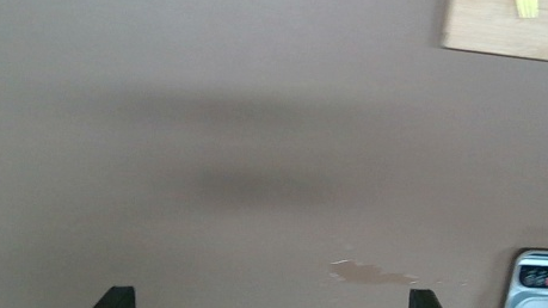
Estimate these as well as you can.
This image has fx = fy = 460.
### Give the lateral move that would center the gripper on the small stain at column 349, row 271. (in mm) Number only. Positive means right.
65

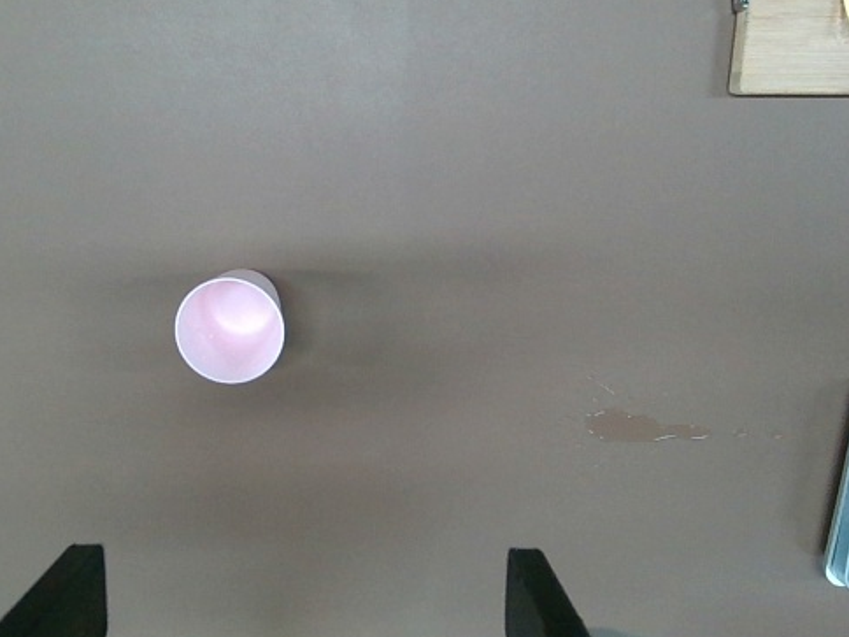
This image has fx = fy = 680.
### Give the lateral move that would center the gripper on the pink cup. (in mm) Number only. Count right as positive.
-91

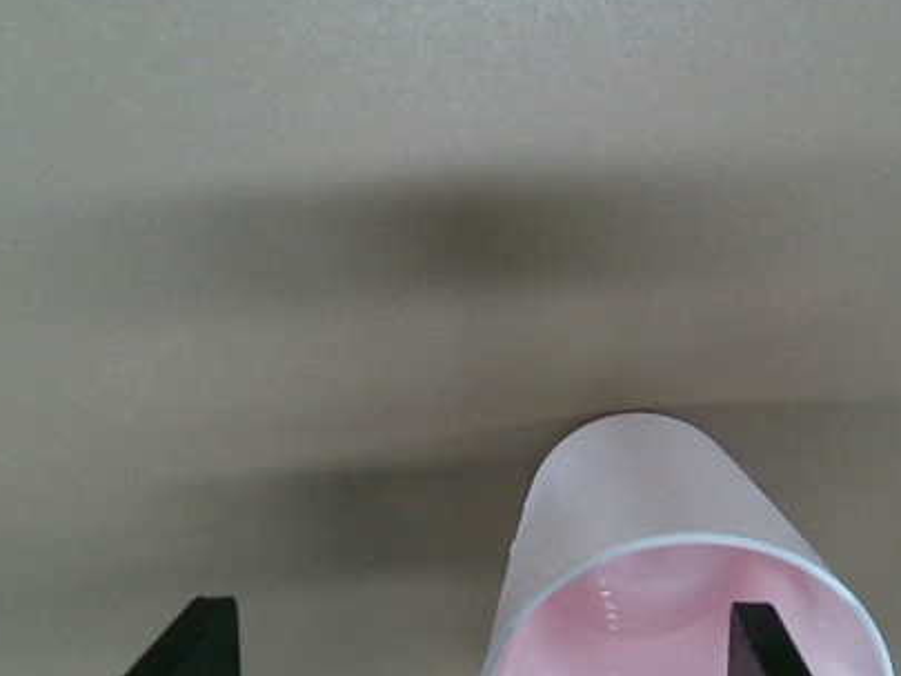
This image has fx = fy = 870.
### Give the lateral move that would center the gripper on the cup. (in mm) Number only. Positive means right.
28

